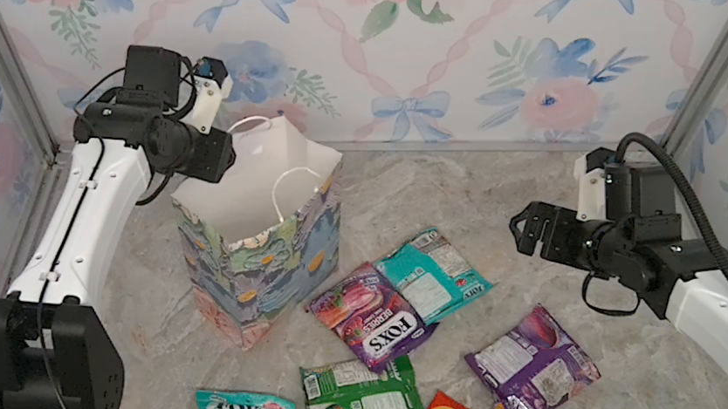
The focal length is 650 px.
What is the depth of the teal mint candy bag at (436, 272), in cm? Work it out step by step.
Physical size ≈ 15.1 cm
Opposite edges: (410, 236), (463, 309)
Size in pixels = √((463 − 410)² + (309 − 236)²) = 90 px
Depth = focal length × physical size ÷ size in pixels = 650 × 15.1 ÷ 90 = 109.1 cm
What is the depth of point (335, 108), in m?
1.210
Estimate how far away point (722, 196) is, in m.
1.117
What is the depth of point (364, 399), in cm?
88.5
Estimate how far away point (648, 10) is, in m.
1.052
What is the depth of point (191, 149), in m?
0.765
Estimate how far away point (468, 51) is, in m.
1.114
